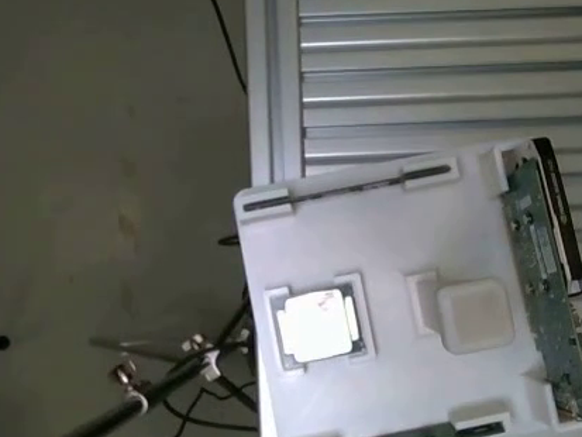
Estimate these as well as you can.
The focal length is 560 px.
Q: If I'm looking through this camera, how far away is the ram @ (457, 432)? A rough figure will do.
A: 34 cm.
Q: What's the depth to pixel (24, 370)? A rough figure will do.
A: 130 cm.
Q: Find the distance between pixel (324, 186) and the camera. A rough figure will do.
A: 37 cm.
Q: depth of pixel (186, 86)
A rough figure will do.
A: 134 cm.
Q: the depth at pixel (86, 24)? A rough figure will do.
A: 140 cm.
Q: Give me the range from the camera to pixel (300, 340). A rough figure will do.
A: 35 cm.
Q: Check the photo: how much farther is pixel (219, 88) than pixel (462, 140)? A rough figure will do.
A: 94 cm.
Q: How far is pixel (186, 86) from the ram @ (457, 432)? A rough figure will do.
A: 114 cm.
